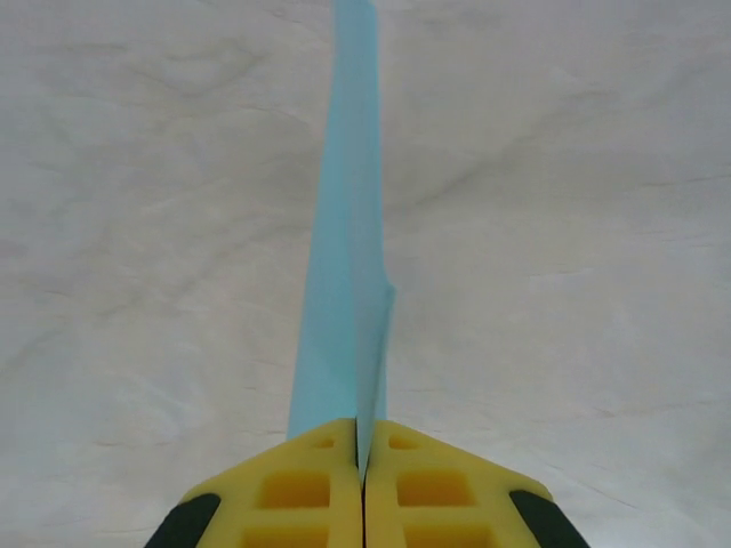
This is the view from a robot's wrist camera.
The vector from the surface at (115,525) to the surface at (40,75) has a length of 0.305 meters.
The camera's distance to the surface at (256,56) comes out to 0.287 meters.
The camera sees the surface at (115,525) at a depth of 0.276 meters.
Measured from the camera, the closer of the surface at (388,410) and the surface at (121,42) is the surface at (388,410).
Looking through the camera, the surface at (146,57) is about 0.298 meters away.
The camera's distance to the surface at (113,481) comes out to 0.279 meters.
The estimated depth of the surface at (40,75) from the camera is 0.309 meters.
